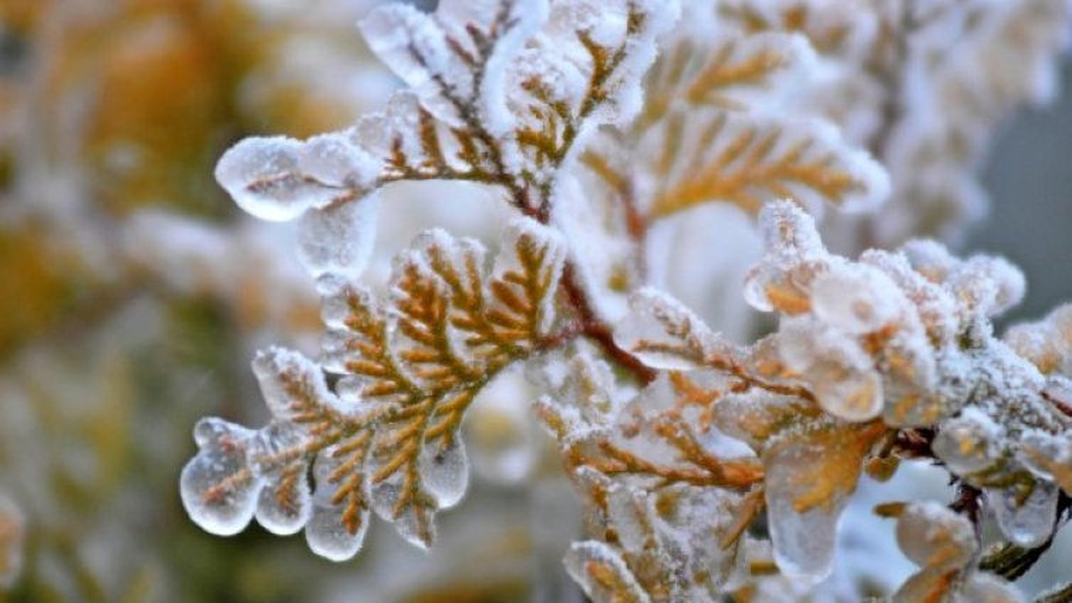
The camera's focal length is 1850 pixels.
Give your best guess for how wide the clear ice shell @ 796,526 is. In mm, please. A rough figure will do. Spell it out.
nine millimetres
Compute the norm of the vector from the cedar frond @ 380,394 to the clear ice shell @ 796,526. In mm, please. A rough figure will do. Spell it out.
fifty-seven millimetres
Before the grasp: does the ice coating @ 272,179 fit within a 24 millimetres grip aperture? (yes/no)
yes
